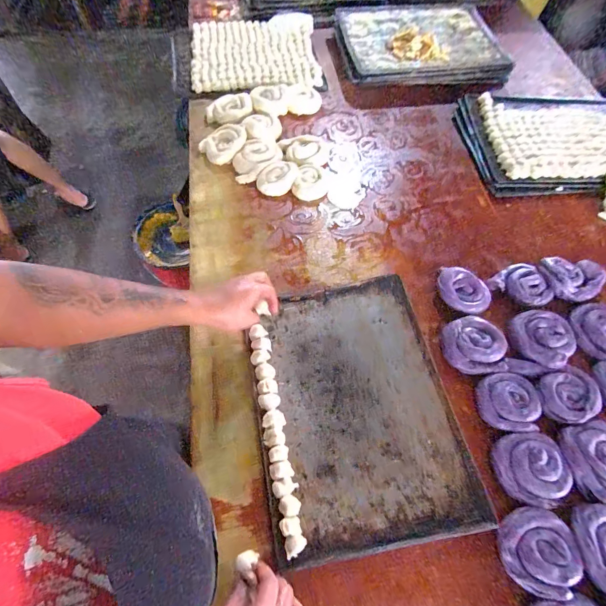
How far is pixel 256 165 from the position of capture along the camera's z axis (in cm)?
81.6

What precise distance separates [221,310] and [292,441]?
0.245m

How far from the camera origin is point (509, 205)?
0.854 m

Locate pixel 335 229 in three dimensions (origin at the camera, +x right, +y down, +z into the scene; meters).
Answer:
(0.071, -0.166, 0.785)

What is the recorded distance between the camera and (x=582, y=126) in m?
0.965

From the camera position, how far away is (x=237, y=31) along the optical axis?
3.665ft

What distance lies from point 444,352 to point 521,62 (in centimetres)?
105.3

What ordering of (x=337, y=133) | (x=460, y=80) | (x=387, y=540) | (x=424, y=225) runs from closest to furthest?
(x=387, y=540), (x=424, y=225), (x=337, y=133), (x=460, y=80)

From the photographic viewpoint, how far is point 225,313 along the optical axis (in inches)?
20.04

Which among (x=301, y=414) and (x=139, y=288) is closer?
(x=139, y=288)

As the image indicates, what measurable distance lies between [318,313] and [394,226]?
314 mm

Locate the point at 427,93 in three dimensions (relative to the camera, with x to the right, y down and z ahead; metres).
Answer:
(0.351, -0.596, 1.027)

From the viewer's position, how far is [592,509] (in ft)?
1.710

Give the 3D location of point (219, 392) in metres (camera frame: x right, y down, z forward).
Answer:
(-0.152, 0.164, 0.579)

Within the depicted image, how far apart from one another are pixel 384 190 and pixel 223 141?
0.423m

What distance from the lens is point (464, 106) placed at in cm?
99.7

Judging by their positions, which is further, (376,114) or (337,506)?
(376,114)

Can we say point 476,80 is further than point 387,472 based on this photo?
Yes

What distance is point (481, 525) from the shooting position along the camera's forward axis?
0.492 meters

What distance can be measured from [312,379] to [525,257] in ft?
1.869

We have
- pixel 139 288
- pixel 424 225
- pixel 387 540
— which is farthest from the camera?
pixel 424 225

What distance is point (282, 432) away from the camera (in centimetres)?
53.9

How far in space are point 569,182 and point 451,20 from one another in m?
0.669
